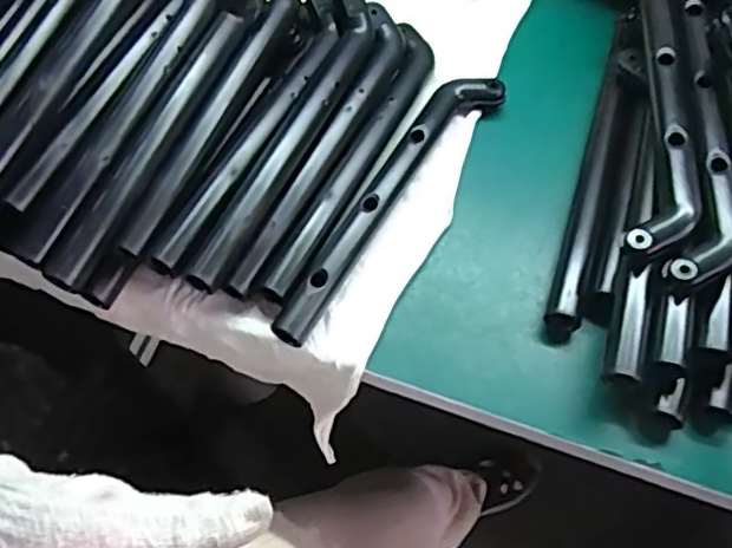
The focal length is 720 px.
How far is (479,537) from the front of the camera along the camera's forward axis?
1.088m

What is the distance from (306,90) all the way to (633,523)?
0.791 metres

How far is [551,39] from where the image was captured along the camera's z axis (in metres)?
0.568

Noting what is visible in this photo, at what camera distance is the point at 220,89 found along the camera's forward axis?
0.480 meters

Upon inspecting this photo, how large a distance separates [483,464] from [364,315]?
717 mm

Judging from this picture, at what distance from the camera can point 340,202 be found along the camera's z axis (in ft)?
1.561

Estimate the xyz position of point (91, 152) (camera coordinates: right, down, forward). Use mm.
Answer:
(-168, -74, 441)

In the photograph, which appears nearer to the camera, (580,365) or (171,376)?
(580,365)

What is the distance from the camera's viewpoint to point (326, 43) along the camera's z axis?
0.511 metres

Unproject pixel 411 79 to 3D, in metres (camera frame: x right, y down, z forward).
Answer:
(0.033, -0.140, 0.520)

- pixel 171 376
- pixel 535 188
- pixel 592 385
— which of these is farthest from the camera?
pixel 171 376

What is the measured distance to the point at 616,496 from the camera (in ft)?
3.351

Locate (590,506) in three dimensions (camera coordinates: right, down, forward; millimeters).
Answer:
(323, 333, 1033)

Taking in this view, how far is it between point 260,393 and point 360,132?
0.779m

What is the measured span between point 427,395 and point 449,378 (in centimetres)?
1.7

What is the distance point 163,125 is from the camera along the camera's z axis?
46.2 cm

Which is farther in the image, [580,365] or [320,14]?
[320,14]

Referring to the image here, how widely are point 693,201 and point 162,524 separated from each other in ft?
1.088

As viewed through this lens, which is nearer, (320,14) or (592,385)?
(592,385)

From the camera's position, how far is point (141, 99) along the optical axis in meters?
0.460

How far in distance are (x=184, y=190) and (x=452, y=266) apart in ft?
0.585

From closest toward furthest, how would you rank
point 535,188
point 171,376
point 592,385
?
point 592,385 → point 535,188 → point 171,376

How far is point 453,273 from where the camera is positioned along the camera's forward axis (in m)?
0.469
